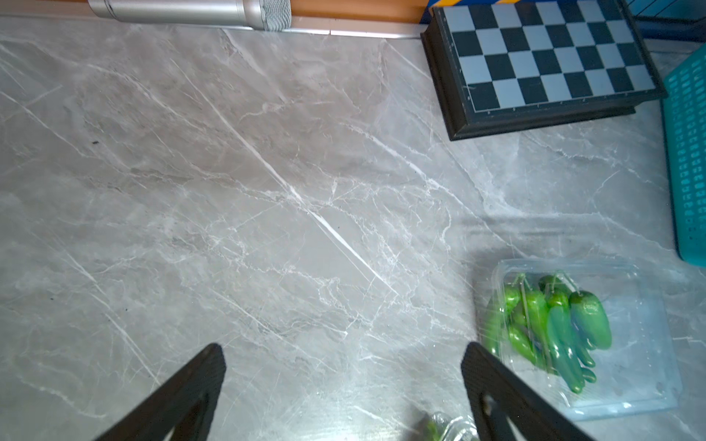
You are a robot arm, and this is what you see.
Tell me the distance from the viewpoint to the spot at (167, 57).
29.6 centimetres
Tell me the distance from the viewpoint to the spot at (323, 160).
29.8 centimetres
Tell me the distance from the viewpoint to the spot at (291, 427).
24.1 centimetres
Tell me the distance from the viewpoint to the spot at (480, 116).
29.8 centimetres
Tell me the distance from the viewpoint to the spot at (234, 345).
24.8 centimetres
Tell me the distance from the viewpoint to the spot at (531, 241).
31.6 centimetres
